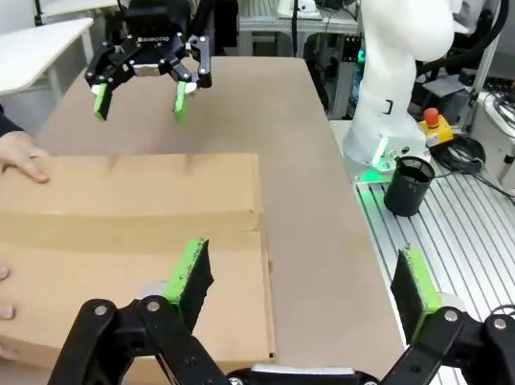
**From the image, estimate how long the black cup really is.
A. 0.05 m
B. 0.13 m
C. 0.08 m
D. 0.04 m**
B.

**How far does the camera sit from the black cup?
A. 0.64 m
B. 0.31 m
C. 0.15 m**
A.

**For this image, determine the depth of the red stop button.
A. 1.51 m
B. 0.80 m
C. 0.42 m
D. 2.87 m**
B.

